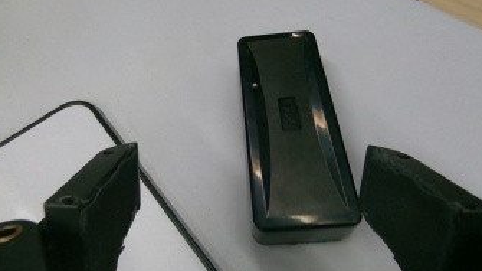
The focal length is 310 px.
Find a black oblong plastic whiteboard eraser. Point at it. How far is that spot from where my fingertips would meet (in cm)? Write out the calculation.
Where the fingertips would meet: at (242, 156), depth ≈ 11.2 cm
Black oblong plastic whiteboard eraser: at (307, 211), depth ≈ 14.2 cm
Forward = object depth - fingertip depth = 14.2 - 11.2 = 3.0 cm
Right of the fingertips ≈ 3.2 cm
Down from the fingertips ≈ 2.7 cm
Straight-line distance = √(forward² + right² + down²) = √(3.0² + 3.2² + 2.7²) = 5.2 cm
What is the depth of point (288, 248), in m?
0.16
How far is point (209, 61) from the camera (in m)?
0.23
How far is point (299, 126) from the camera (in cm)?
16.2
